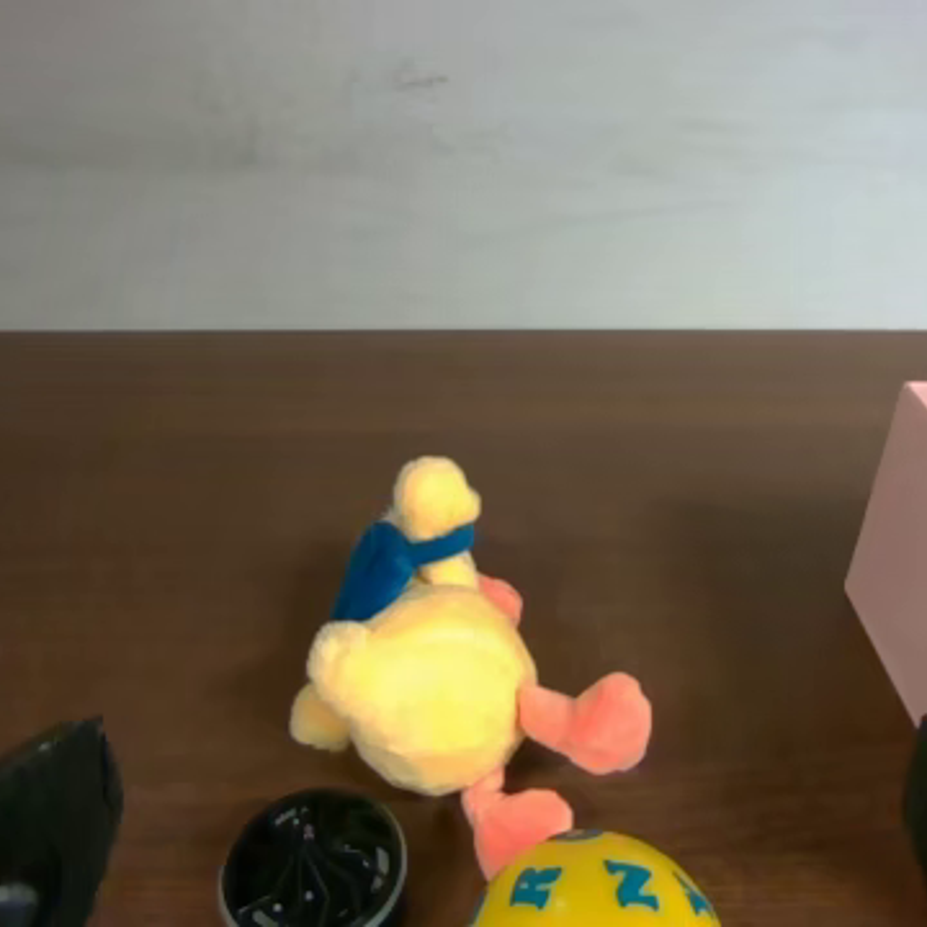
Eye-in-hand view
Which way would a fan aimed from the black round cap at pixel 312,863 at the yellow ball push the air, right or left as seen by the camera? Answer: Right
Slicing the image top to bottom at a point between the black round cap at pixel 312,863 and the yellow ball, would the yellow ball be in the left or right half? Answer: Right
